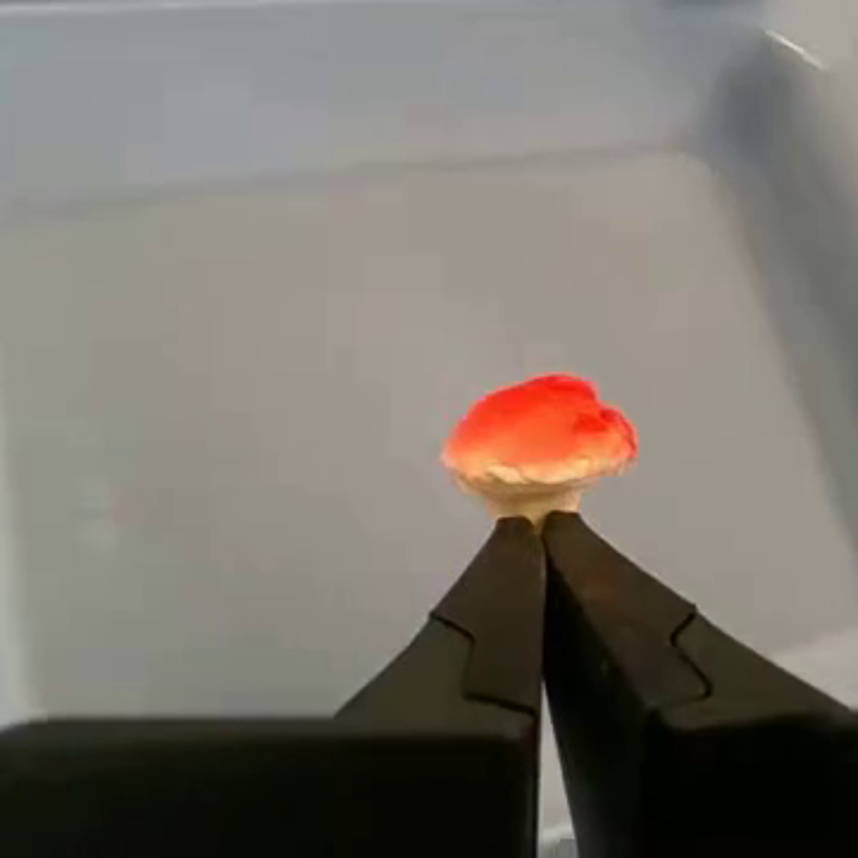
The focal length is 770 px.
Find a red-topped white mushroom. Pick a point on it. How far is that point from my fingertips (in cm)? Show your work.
Where the fingertips would meet: pixel (523, 561), depth ≈ 10.9 cm
Red-topped white mushroom: pixel (539, 439), depth ≈ 10.2 cm
Ahead = object depth − fingertip depth = 10.2 − 10.9 = -0.7 cm
Right of the fingertips ≈ 0.1 cm
Down from the fingertips ≈ -1.7 cm
Straight-line distance = √(ahead² + right² + down²) = √((-0.7)² + 0.1² + (-1.7)²) = 1.8 cm
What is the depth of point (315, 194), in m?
0.232
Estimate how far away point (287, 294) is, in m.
0.223
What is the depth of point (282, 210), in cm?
23.0
